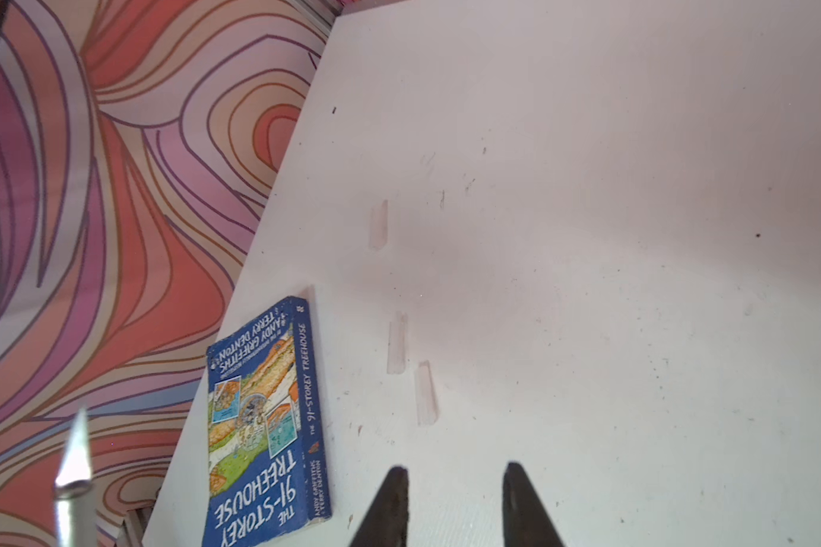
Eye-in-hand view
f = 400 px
> Does the blue paperback book at (269, 490) lie left or right of the jaws?
Left, no doubt.
> vertical offset of the blue paperback book at (269, 490) from the tool axis in the gripper frame?
Shift 23.8 cm down to line up.
> How far ahead of the fingertips, along the gripper's axis, is the blue paperback book at (269, 490)?
16.4 cm from the fingertips.
